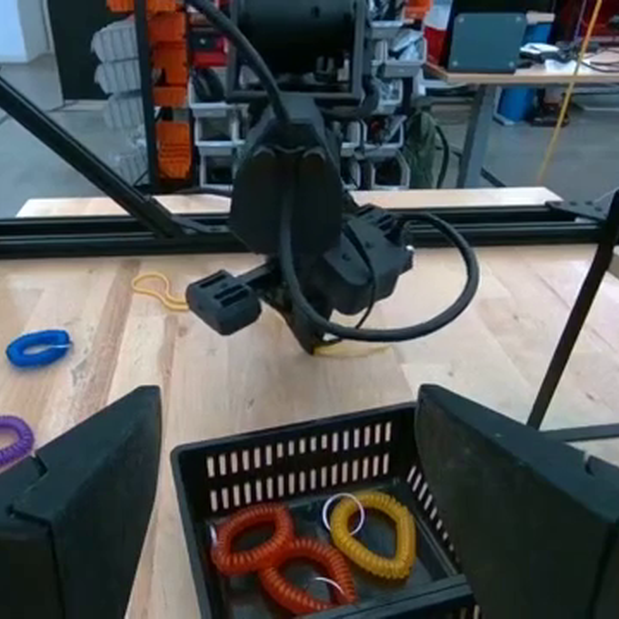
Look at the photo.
vertical fingertip jog to the orange-red coil at x=232, y=561 in wrist frame	16.8 cm down
vertical fingertip jog to the black basket at x=289, y=465 in wrist frame	14.5 cm down
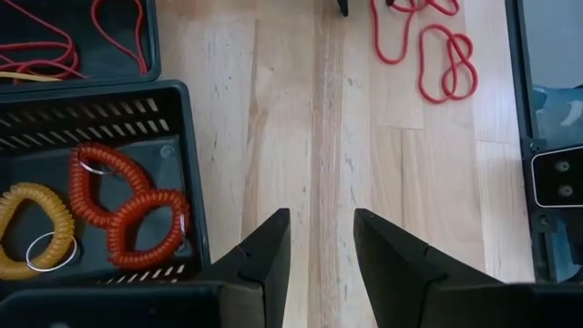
vertical fingertip jog to the black basket at x=132, y=117 in wrist frame	2.3 cm up
vertical fingertip jog to the orange-red coil at x=132, y=260 in wrist frame	5.8 cm down
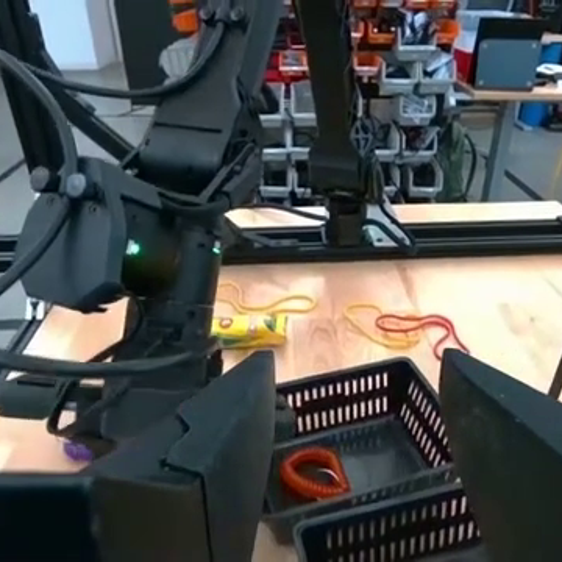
vertical fingertip jog to the black basket at x=364, y=406 in wrist frame	18.9 cm down
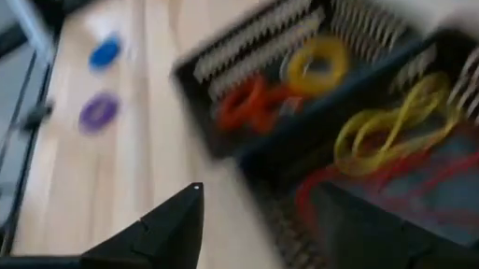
vertical fingertip jog to the black basket at x=318, y=7 in wrist frame	7.4 cm up
